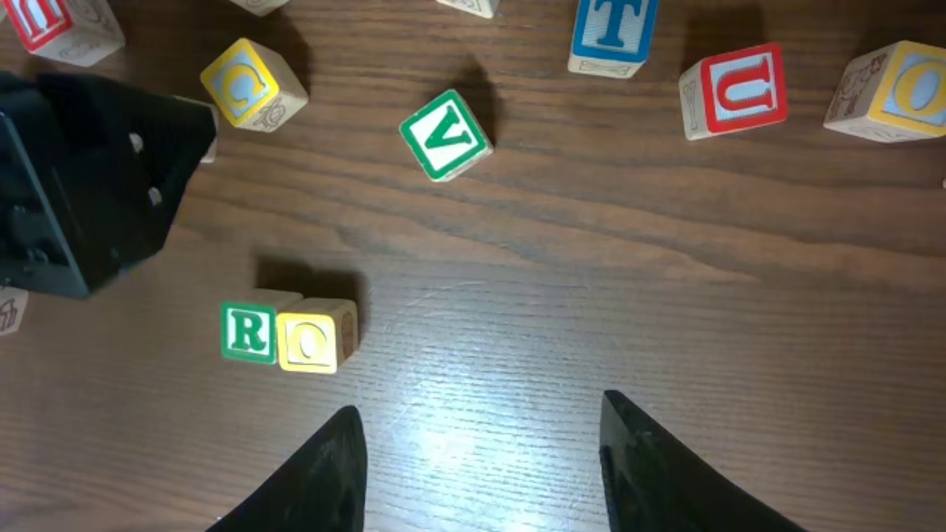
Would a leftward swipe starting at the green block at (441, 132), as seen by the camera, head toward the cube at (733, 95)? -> no
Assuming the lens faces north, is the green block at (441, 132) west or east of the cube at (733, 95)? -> west
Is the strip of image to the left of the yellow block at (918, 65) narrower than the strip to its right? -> no
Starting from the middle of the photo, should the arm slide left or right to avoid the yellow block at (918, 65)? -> left
